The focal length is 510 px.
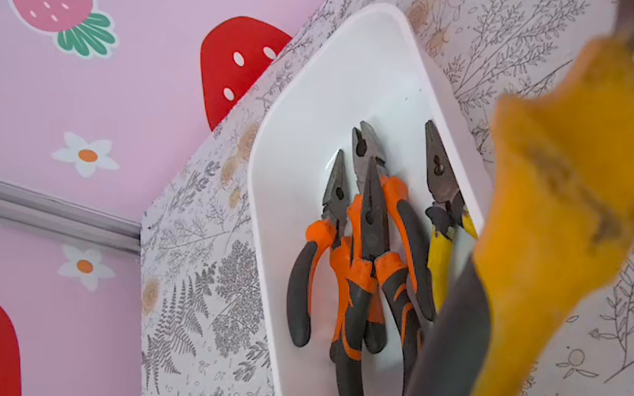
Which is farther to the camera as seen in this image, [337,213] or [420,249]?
[337,213]

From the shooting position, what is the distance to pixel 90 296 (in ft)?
2.33

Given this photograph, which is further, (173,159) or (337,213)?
(173,159)

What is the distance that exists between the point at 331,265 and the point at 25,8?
372mm

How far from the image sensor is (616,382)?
204 millimetres

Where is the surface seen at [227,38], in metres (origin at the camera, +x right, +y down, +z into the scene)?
(-0.081, -0.146, 0.578)

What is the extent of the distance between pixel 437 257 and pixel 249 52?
1.181 feet

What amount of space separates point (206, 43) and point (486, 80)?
0.34 m

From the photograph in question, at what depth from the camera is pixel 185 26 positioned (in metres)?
0.57

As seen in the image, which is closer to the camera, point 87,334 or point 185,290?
point 185,290

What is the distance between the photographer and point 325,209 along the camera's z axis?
392 millimetres

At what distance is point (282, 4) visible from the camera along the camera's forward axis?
21.83 inches

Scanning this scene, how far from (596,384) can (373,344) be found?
0.15 metres

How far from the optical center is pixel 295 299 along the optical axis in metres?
0.34

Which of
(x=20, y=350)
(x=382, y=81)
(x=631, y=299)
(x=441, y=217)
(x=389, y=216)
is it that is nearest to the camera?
(x=631, y=299)

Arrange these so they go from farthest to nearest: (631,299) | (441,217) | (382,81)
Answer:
1. (382,81)
2. (441,217)
3. (631,299)

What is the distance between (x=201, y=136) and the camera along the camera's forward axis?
0.66 meters

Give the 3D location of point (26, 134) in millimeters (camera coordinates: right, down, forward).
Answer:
(-292, -56, 641)

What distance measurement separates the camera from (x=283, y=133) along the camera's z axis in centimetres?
40.3

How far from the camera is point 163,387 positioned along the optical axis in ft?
1.80

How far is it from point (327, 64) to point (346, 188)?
84 millimetres

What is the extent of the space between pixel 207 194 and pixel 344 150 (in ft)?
0.71

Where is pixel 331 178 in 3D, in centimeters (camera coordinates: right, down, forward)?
(1.4, -1.2, 40.3)
